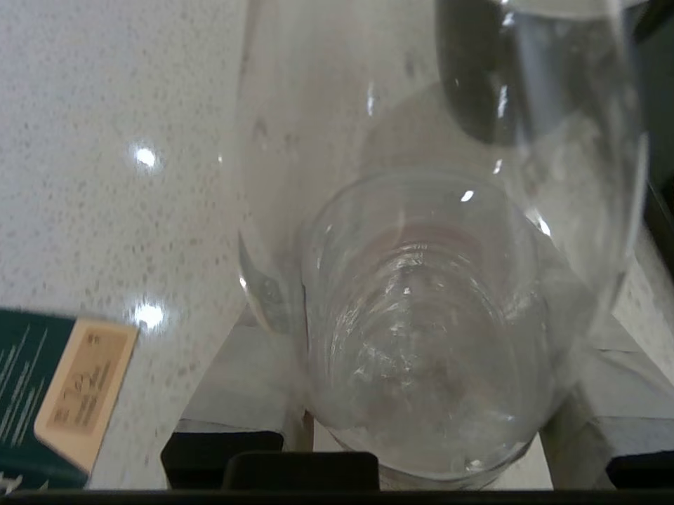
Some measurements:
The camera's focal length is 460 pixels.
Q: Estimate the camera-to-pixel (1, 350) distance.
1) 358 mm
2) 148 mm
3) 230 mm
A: 3) 230 mm
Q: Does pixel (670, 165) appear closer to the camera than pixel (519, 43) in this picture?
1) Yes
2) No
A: 1) Yes
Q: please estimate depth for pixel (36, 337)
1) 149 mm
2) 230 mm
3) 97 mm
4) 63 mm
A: 2) 230 mm
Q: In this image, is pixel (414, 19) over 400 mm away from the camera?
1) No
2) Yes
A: 1) No
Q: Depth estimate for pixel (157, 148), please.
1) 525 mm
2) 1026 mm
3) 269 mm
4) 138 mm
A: 3) 269 mm
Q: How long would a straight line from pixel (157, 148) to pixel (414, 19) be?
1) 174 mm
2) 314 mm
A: 1) 174 mm
